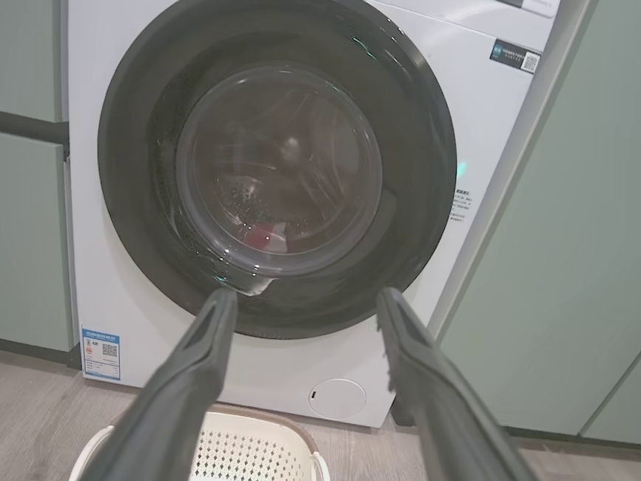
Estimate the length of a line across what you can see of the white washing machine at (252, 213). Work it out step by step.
True span ≈ 62.1 cm
Endpoints: (72, 213), (474, 213)
Span in the image = 474 - 72 = 402 px
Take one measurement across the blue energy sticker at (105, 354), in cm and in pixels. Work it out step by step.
True span ≈ 7.3 cm
Endpoints: (82, 354), (119, 354)
Span in the image = 119 - 82 = 37 px
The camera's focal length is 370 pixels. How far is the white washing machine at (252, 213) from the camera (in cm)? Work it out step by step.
Distance from the camera = focal length × true span / span in the image = 370 × 62.1 / 402 = 57.2 cm
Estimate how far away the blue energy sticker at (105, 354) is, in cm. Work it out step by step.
Distance from the camera = focal length × true span / span in the image = 370 × 7.3 / 37 = 73.0 cm
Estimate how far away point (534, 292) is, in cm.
62.7
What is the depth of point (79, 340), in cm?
68.8
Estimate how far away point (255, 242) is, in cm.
60.7
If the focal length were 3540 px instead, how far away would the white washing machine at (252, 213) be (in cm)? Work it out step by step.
Distance from the camera = focal length × true span / span in the image = 3540 × 62.1 / 402 = 546.9 cm
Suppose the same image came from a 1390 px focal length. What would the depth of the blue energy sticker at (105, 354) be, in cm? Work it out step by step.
Distance from the camera = focal length × true span / span in the image = 1390 × 7.3 / 37 = 274.2 cm
